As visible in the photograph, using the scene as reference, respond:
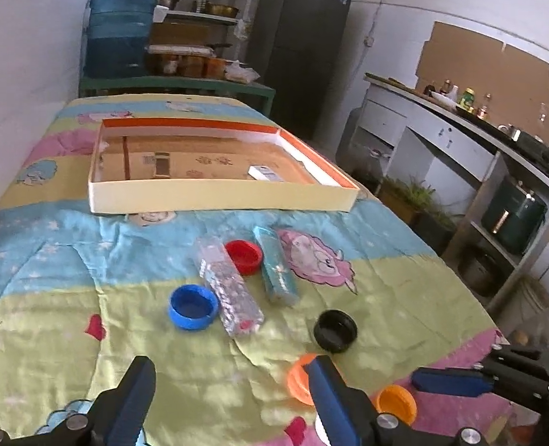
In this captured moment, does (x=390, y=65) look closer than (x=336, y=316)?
No

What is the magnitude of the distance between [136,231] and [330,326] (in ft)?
0.557

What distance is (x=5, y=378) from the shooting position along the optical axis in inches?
3.91

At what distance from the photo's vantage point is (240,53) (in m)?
2.108

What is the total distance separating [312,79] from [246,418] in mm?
2529

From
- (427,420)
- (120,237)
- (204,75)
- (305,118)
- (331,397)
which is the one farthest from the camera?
(305,118)

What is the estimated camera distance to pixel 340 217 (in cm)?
35.6

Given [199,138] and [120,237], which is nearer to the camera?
[120,237]

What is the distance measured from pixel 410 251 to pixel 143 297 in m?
0.303

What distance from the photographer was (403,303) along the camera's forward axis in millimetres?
258

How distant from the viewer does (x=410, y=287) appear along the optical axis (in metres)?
0.283

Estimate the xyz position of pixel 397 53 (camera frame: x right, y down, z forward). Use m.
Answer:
(0.946, -1.316, 1.912)

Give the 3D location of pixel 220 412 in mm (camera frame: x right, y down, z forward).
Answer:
(-26, 96, 133)

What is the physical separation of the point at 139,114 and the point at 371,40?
224.9cm

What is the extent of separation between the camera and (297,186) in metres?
0.323

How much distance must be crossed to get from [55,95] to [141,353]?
637mm

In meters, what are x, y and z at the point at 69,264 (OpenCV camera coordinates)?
(-0.150, 0.025, 0.185)

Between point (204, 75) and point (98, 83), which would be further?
point (204, 75)

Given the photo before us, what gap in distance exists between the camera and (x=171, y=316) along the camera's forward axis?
17.5cm

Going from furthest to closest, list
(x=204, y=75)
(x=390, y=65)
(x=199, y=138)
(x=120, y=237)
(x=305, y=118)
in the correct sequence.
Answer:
1. (x=305, y=118)
2. (x=390, y=65)
3. (x=204, y=75)
4. (x=199, y=138)
5. (x=120, y=237)

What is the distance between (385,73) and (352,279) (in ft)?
7.522

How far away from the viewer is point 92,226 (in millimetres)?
226

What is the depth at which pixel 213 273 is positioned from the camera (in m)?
0.197
